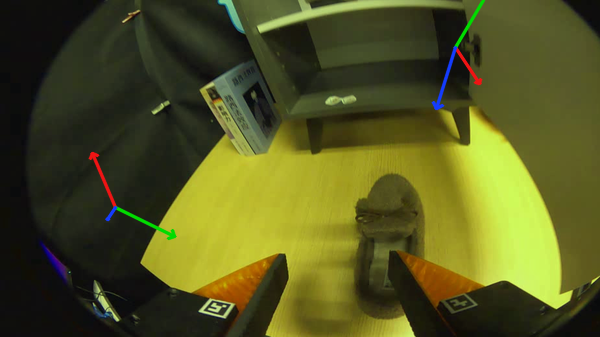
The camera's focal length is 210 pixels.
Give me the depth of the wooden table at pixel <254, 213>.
Around 18 in.
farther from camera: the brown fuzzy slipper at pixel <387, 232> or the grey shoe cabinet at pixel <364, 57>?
The grey shoe cabinet.
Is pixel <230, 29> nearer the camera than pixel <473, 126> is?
No.
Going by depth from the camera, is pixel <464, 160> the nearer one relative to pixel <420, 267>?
No.
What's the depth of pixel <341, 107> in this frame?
Around 15 in.
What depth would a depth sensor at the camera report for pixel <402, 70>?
Around 17 in.
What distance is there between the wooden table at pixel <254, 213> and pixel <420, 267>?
Around 15 in.
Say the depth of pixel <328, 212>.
Around 15 in.
